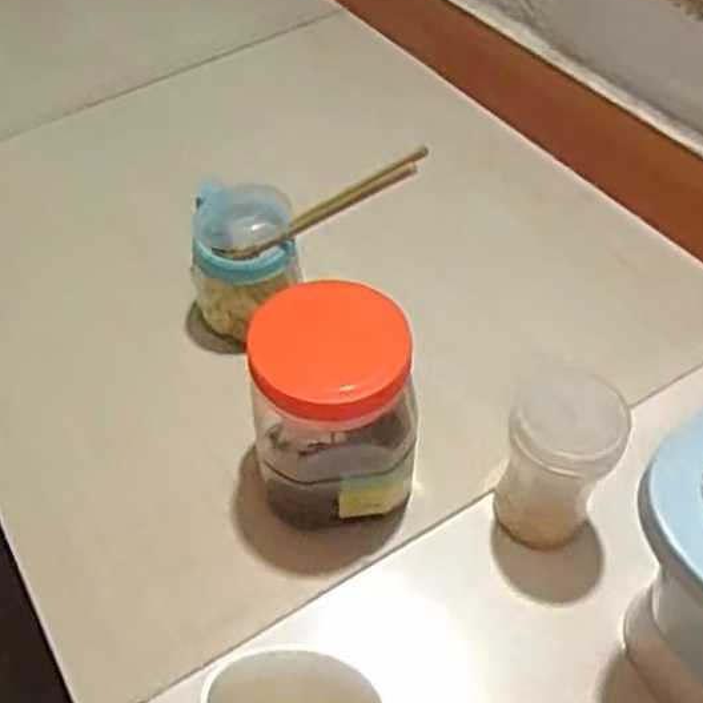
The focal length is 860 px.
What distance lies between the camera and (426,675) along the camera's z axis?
53.3 centimetres

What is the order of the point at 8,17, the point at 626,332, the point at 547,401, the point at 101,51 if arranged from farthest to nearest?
the point at 101,51
the point at 8,17
the point at 626,332
the point at 547,401

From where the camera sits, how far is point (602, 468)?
50.8 cm

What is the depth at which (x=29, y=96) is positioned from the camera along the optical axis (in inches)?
45.40

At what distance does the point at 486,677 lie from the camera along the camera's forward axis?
0.53m

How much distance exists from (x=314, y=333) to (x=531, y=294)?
0.26 m

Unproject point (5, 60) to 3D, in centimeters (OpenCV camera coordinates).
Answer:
(-48.1, -40.6, 114.3)

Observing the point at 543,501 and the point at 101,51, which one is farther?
the point at 101,51

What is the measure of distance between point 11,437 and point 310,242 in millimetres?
272

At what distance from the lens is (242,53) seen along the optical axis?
950 millimetres

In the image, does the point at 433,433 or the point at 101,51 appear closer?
the point at 433,433

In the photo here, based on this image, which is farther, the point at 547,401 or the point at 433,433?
the point at 433,433

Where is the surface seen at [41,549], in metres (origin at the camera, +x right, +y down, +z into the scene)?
(-0.212, 0.136, 0.580)

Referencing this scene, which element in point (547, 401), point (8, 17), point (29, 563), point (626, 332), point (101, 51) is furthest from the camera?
point (101, 51)

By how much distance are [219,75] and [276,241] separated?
1.192 ft

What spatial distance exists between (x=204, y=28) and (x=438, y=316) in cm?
101.1

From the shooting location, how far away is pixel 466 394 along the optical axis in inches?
25.48

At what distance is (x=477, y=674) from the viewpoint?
0.54 meters

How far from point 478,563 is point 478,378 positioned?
0.469 ft

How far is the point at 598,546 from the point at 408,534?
0.394 ft

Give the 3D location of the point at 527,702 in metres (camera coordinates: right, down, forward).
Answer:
(0.100, 0.202, 0.524)

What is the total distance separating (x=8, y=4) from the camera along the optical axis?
1.20 meters

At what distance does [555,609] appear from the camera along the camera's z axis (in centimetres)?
55.7
